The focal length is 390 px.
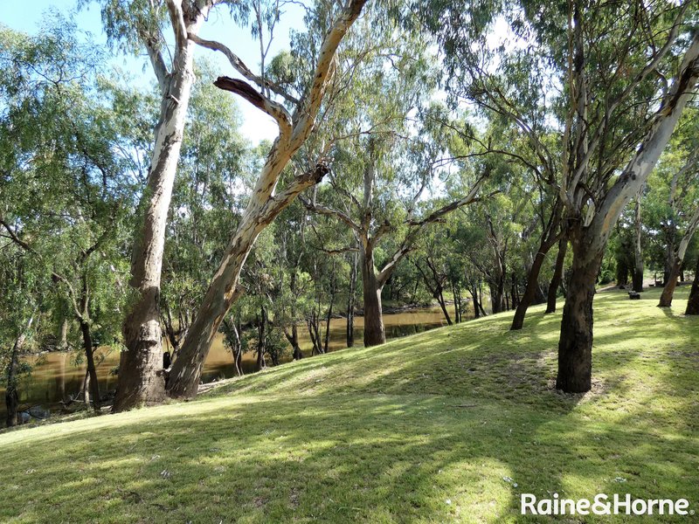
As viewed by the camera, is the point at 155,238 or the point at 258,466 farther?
the point at 155,238

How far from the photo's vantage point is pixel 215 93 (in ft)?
53.4

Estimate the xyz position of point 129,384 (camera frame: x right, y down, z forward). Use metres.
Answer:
(-4.44, 2.48, 7.80)

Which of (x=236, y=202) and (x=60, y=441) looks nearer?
(x=60, y=441)

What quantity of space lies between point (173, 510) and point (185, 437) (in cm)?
184

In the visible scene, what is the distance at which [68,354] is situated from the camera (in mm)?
26344

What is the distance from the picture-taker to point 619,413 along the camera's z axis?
5.44 m

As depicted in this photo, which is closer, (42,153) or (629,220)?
(42,153)

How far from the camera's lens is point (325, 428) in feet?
14.7

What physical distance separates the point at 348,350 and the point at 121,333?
857cm

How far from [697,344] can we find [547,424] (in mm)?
4928

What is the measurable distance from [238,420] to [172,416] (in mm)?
1322

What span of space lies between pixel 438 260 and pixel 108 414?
21.3 m

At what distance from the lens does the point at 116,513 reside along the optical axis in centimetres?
250

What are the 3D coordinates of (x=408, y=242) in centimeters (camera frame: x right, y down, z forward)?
(232, -77, 1520)

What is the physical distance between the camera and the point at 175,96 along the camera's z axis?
8.88 metres

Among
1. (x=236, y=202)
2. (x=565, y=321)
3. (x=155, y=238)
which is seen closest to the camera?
(x=565, y=321)

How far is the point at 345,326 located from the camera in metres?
38.1

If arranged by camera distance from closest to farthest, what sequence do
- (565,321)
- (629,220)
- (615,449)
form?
(615,449)
(565,321)
(629,220)

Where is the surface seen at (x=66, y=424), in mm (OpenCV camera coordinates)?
(-5303, 3057, 7254)

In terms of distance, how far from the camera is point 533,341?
913cm

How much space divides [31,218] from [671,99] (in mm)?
10211

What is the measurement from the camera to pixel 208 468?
128 inches
